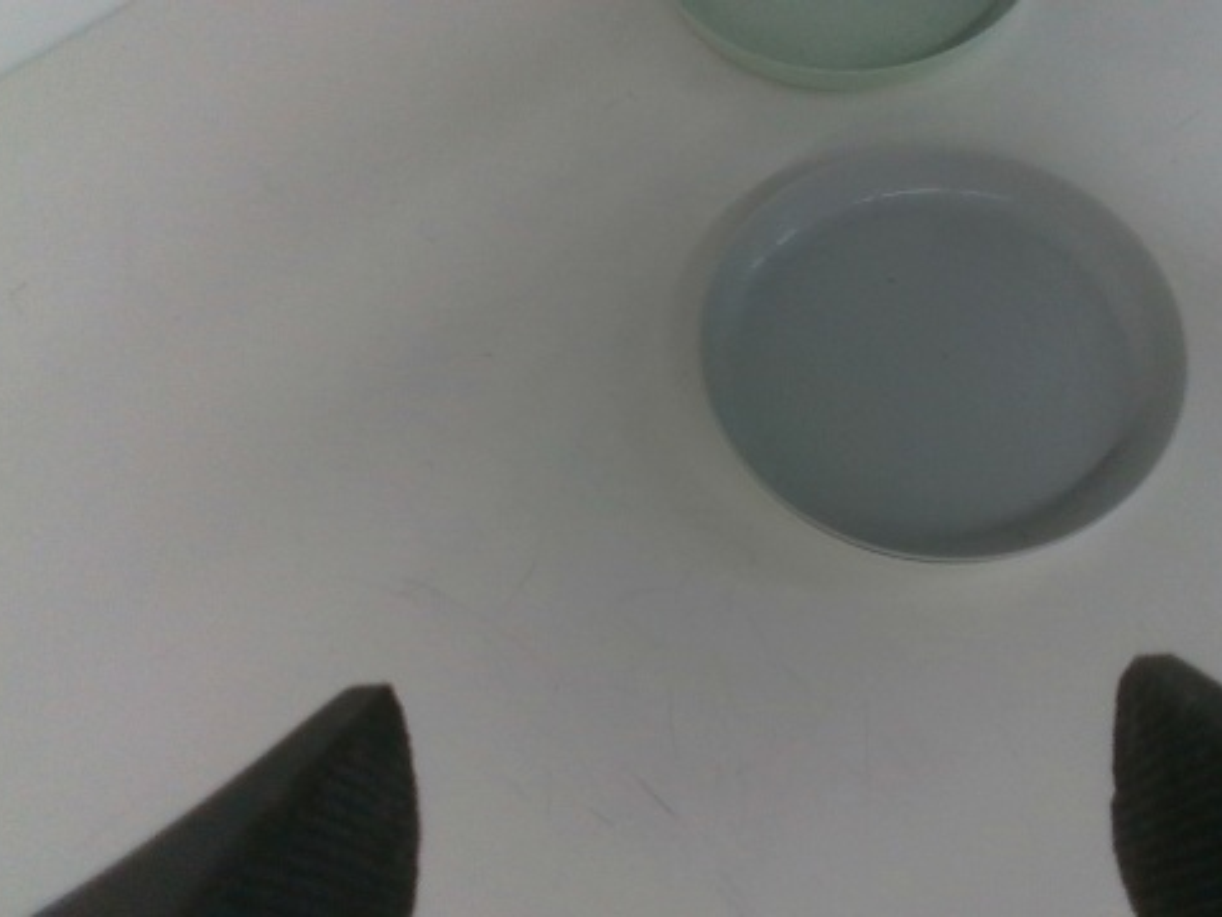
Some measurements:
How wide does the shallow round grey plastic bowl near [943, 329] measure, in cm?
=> 18.0 centimeters
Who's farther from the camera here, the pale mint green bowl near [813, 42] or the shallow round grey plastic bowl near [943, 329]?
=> the pale mint green bowl
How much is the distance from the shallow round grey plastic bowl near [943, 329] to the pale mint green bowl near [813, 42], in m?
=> 0.171 meters
